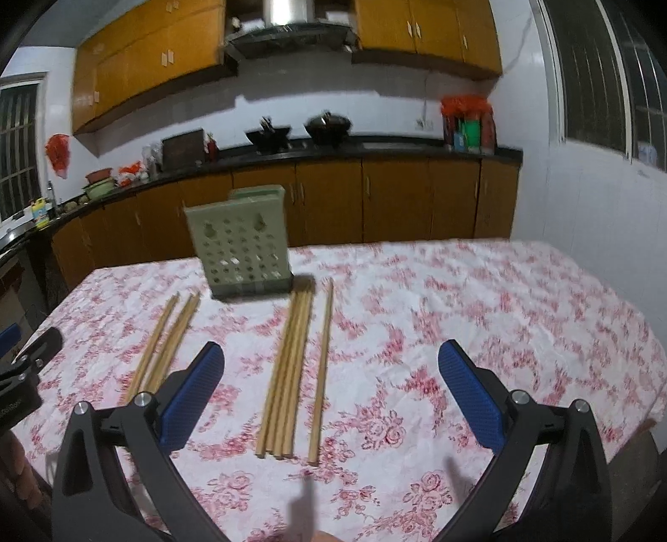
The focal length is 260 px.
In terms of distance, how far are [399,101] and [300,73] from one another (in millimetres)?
811

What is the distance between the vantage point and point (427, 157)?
4.584ft

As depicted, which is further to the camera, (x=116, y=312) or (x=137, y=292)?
(x=137, y=292)

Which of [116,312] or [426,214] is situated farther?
[426,214]

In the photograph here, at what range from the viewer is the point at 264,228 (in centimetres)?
33.2

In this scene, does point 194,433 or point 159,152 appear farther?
point 159,152

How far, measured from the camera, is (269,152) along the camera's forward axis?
152.0cm

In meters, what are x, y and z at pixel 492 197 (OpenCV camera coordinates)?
(1.120, -0.514, 1.517)

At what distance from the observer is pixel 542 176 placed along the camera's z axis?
1203 millimetres

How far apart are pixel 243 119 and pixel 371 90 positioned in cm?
102.6

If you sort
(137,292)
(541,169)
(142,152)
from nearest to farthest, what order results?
(137,292), (541,169), (142,152)

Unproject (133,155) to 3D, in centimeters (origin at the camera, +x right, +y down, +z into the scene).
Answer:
(-186.3, -108.0, 168.6)

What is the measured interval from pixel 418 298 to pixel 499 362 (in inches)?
5.91

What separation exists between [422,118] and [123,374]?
7.516ft

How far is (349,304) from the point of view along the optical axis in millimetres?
350

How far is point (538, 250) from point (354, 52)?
1.778 m

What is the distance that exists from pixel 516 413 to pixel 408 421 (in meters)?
0.159

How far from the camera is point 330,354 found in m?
0.269

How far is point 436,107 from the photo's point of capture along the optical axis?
171.6 centimetres

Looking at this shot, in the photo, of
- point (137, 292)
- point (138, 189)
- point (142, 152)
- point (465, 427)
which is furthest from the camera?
point (142, 152)

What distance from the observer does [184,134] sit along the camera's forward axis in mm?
1661

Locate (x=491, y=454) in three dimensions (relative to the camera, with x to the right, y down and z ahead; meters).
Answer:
(0.133, 0.153, 0.145)

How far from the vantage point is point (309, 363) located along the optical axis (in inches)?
10.21
